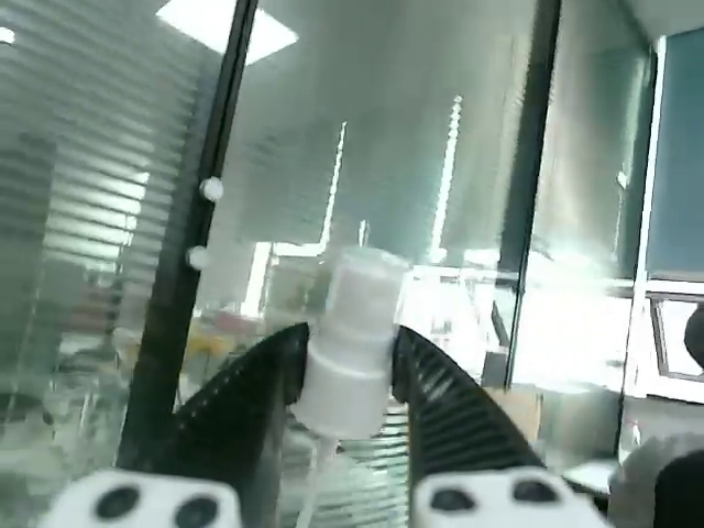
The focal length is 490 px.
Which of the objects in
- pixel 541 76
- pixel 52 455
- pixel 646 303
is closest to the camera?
pixel 52 455

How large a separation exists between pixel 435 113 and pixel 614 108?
92.0cm

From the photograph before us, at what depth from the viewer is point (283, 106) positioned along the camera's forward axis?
82.3 cm

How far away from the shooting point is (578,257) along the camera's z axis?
157.1cm

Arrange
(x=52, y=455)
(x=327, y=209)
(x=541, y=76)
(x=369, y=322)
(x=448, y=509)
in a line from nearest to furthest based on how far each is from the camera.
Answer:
(x=448, y=509), (x=369, y=322), (x=52, y=455), (x=327, y=209), (x=541, y=76)

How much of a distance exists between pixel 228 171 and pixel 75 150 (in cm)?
20.5

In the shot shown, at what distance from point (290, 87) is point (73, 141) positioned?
1.139 ft

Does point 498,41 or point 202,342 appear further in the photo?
point 498,41

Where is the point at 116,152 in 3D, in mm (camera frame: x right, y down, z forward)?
(-329, -149, 662)

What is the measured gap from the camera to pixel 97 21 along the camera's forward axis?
0.64 meters

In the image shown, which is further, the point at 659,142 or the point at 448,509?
the point at 659,142

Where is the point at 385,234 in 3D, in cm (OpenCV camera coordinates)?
(4.5, -6.0, 100.3)

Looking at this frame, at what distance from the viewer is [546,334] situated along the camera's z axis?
4.830 ft

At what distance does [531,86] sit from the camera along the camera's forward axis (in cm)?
131.9

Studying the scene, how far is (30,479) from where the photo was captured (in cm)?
63.4

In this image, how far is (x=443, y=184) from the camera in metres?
1.11

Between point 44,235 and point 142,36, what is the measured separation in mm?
294

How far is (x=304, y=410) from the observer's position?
13.7 centimetres

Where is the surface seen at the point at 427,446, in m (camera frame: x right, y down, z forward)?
(0.012, 0.033, 0.090)

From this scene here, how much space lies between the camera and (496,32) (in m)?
1.20

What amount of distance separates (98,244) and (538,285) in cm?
114.8

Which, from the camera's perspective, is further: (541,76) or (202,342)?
(541,76)

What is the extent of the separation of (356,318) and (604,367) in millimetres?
1871
